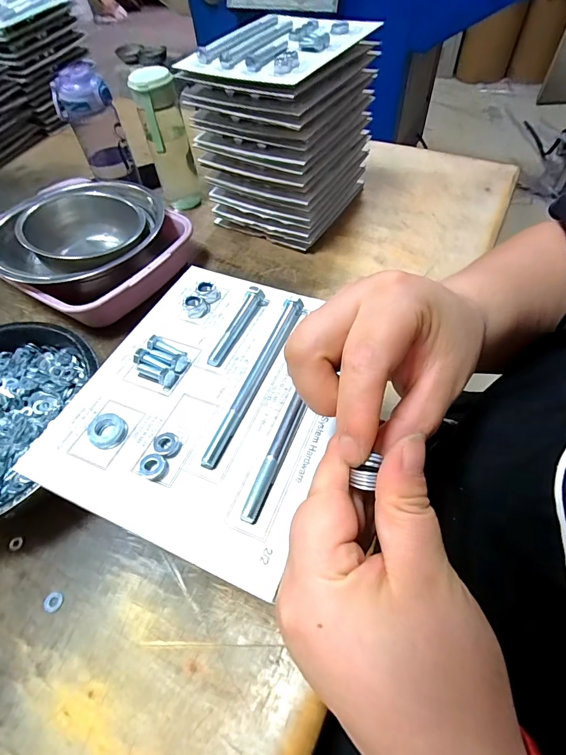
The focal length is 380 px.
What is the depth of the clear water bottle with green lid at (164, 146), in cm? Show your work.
Opposite edges: (145, 66), (192, 208)
True size ≈ 25.5 cm
Apparent size = √((192 − 145)² + (208 − 66)²) = 150 px
Depth = focal length × true size / apparent size = 380 × 25.5 / 150 = 64.6 cm
